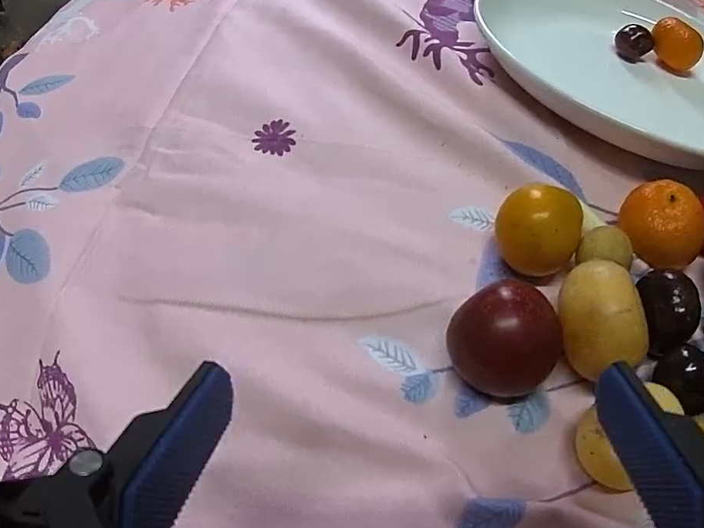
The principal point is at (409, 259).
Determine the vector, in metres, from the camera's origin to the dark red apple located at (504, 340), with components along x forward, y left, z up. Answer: (0.150, -0.030, -0.035)
